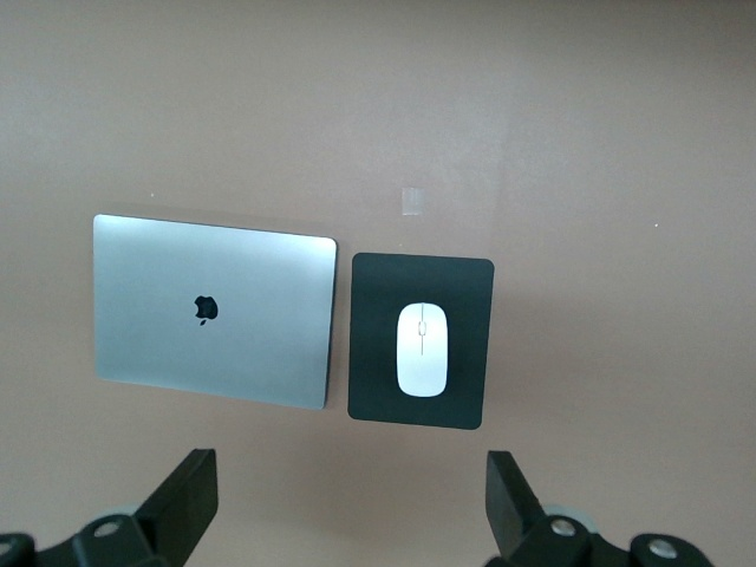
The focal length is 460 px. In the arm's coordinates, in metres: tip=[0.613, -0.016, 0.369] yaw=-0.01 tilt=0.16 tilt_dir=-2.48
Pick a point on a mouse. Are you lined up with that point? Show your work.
Mouse: pixel (421, 327)
Where the gripper would land: (414, 281)
Gap right in the picture ≈ 0.009 m
Gap up in the picture ≈ -0.053 m
Picture right, in the arm's axes = (cos(yaw), sin(yaw)) = (cos(-0.01), sin(-0.01)) = (1.000, -0.010)
Picture up, in the arm's axes = (-sin(yaw), cos(yaw)) = (0.010, 1.000)
Move = gap right * picture right + gap up * picture up = 0.009 * (1.000, -0.010) + (-0.053) * (0.010, 1.000) = (0.008, -0.053) m
New position = tip + move = (0.613, -0.016) + (0.008, -0.053) = (0.621, -0.069) m
Length of the move = sqrt(0.008^2 + (-0.053)^2) = 0.054 m
Lined up (within 0.02 m)? 0.054 >= 0.02, so no
